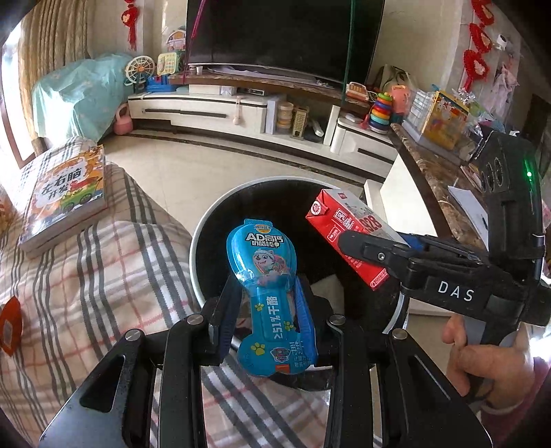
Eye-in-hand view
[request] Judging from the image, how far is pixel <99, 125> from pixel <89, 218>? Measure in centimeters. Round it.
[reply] 154 cm
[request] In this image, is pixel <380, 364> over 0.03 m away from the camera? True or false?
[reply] True
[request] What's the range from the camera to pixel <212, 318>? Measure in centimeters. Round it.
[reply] 8 cm
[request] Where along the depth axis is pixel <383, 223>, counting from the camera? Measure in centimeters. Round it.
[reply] 16 cm
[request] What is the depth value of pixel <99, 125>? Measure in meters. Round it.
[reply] 1.09 m
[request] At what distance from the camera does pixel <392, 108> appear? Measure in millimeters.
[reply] 870 mm
